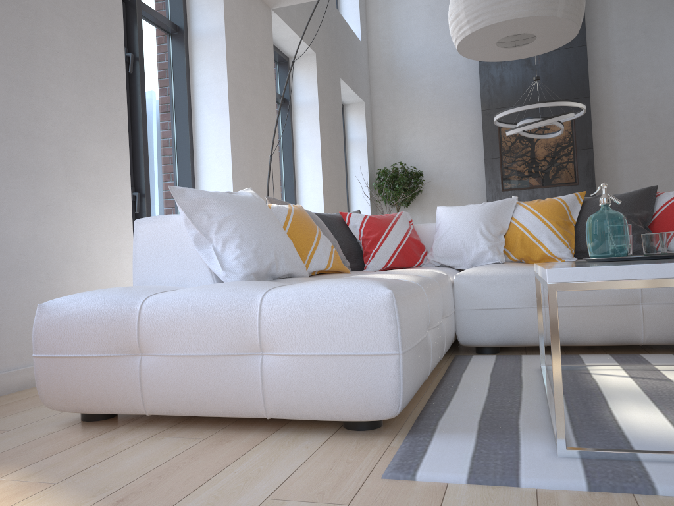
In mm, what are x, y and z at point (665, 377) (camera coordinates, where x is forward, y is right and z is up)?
(2097, 1179, -448)

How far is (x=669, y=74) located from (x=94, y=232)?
27.1 ft

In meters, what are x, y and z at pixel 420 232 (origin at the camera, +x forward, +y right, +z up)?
(3.83, 0.55, 0.13)

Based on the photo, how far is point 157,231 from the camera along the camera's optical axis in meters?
2.39

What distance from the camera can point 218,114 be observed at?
4722 millimetres

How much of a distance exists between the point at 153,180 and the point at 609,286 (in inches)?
149

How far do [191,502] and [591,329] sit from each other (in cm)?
206

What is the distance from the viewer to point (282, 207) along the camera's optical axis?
2.81 meters

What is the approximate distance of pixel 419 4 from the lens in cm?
932

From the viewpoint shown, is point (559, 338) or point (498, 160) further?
point (498, 160)

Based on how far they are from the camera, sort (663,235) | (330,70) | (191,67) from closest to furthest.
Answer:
(663,235) → (191,67) → (330,70)

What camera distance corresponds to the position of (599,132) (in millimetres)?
8520

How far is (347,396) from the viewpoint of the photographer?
161 centimetres

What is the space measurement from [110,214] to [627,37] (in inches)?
317

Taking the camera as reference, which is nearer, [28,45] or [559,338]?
[559,338]

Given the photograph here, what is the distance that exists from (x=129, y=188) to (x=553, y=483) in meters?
2.91

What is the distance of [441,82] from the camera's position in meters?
9.21

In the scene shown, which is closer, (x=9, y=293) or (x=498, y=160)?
(x=9, y=293)

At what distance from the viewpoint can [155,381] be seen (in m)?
1.79

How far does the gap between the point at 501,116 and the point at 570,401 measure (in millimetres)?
5247

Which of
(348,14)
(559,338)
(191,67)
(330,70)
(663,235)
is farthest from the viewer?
(348,14)

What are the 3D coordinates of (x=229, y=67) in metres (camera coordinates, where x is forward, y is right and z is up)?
(4.75, -0.87, 1.51)

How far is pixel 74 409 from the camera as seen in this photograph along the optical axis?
1.90 meters
